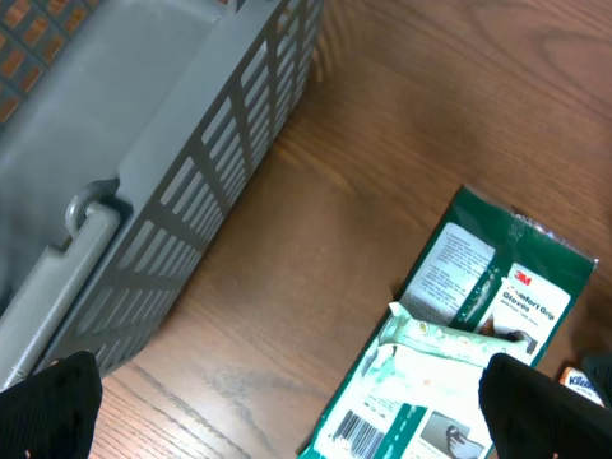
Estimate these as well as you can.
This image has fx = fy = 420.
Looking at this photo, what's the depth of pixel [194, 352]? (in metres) 0.382 metres
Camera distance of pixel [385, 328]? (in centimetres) 37.1 centimetres
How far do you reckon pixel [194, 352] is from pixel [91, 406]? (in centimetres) 30.3 centimetres
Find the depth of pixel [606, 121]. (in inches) 17.2 inches
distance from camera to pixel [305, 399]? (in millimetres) 376 millimetres
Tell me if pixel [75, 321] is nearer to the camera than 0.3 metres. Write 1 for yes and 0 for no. 1
